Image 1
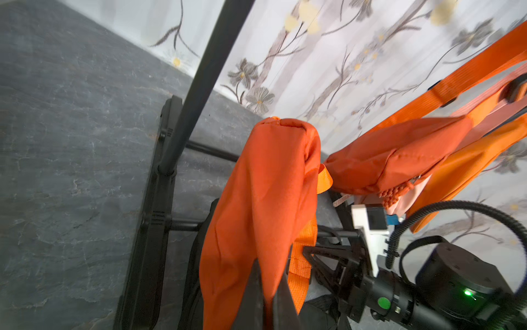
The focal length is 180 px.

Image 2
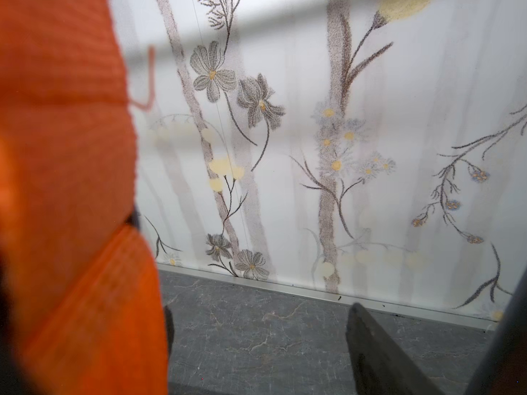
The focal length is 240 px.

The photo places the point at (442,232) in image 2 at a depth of 47.5 cm.
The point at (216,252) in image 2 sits 70.4 cm from the camera.
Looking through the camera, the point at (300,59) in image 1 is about 58.4 cm away.
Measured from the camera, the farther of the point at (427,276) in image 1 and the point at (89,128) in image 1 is the point at (89,128) in image 1.
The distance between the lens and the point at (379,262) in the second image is 55.4 cm.
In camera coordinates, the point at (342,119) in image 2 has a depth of 43.0 cm.
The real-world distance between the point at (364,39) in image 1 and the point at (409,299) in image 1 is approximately 63.3 cm.
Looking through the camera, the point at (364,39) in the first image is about 57.3 cm away.
